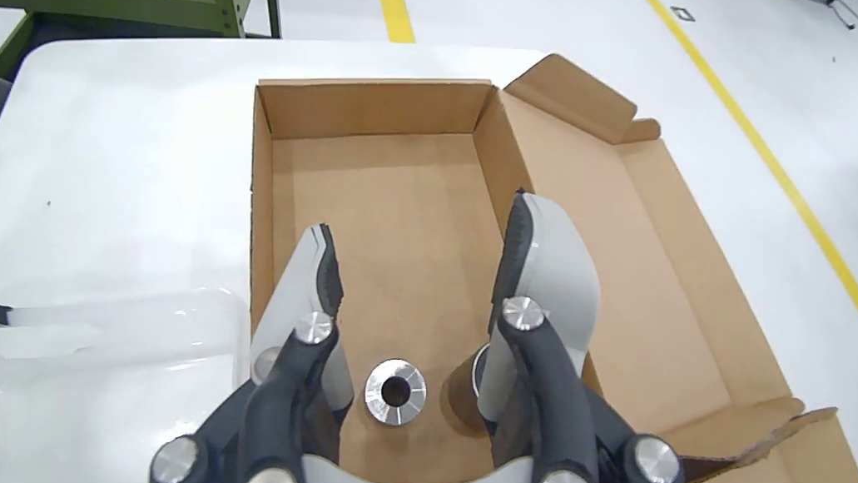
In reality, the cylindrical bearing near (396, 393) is 3.8 cm wide.
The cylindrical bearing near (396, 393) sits 25.3 cm from the camera.
